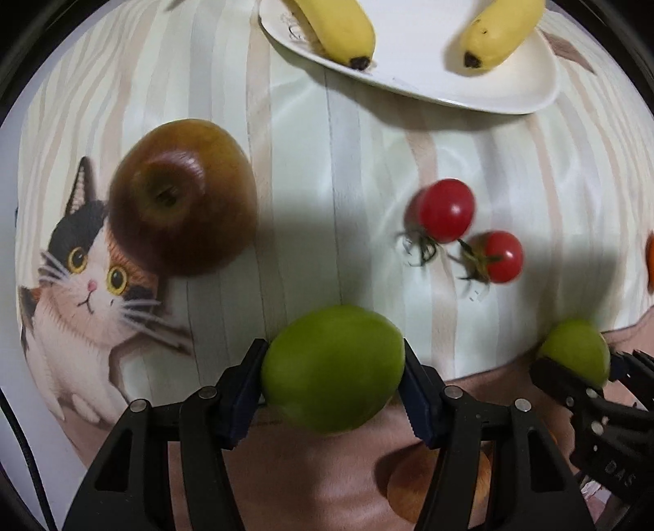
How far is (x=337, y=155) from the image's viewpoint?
0.352 ft

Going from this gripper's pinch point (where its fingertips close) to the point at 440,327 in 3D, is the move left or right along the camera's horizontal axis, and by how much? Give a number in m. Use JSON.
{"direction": "right", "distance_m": 0.056}

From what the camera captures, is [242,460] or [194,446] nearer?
[194,446]

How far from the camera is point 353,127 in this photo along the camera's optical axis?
0.351 ft

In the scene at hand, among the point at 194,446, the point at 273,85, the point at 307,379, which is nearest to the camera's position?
the point at 194,446

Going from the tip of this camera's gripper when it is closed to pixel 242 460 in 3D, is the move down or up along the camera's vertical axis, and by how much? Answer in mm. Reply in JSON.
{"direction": "down", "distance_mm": 64}

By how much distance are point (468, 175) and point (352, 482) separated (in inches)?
7.30

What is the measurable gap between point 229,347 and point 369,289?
0.069 metres

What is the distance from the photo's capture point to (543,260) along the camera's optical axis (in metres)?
0.113

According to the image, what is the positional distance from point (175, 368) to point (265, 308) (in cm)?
5.8

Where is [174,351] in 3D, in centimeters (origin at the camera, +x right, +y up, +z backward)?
(-7.5, -3.7, -10.3)

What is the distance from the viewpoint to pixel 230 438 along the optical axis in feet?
0.196

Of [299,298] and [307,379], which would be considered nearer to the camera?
[307,379]

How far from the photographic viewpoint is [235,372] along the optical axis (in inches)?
3.34

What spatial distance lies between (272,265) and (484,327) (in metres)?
0.113

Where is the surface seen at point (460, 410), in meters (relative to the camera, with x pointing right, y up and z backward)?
(0.040, -0.041, -0.061)

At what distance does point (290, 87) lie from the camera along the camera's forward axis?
0.334ft

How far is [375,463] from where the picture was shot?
0.362ft

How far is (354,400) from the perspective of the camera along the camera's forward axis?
78 mm

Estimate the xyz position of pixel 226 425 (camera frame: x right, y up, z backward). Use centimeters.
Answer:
(-3.1, -4.5, -6.2)

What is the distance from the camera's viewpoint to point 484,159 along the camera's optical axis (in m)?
0.111

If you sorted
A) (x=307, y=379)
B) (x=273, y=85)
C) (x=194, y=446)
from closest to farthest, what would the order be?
(x=194, y=446)
(x=307, y=379)
(x=273, y=85)

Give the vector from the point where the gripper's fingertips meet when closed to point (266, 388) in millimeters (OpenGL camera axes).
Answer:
(-23, -7, 45)

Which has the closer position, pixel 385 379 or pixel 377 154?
pixel 385 379

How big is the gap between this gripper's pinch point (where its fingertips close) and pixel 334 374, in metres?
0.053

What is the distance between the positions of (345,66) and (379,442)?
0.659 ft

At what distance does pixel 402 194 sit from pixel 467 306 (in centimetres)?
6.5
